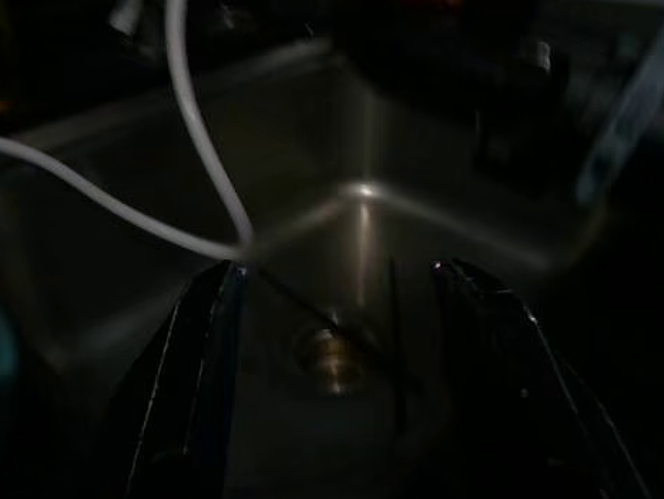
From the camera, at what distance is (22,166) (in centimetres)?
43.1

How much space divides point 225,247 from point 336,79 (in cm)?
27.5

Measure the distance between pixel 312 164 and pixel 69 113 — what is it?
291 millimetres

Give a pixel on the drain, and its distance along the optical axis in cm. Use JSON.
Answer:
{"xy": [329, 358], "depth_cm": 56.8}

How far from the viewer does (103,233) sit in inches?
19.46

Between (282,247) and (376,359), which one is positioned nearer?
(376,359)

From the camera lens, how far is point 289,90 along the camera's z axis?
617 mm

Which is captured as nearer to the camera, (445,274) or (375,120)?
(445,274)

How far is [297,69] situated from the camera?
2.041 feet

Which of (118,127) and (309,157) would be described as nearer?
(118,127)

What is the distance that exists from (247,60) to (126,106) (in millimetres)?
149

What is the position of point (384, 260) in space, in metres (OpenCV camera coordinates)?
(0.059, 0.011, 0.677)

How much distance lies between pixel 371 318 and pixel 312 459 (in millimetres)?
173

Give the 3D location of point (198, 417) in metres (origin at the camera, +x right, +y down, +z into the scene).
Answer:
(-0.016, 0.020, 0.071)

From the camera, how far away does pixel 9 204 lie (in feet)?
1.370

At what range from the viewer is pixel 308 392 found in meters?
0.535

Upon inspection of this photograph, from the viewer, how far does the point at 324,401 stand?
0.529 metres

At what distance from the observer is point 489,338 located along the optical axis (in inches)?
3.32
